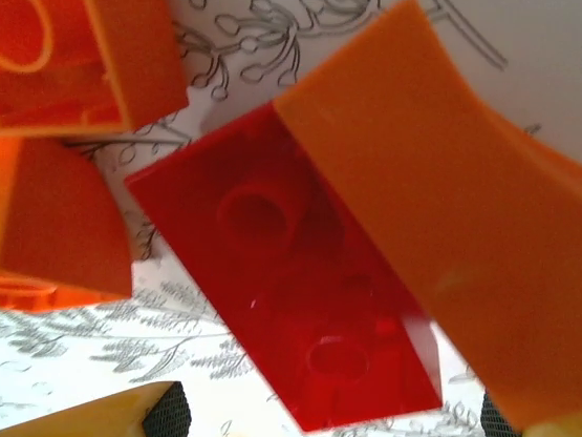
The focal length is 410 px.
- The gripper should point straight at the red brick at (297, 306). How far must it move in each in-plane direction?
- Left 0.7 cm; up 3.0 cm.
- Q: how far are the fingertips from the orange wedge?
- Roughly 5.4 cm.
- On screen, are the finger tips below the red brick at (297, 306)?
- Yes.
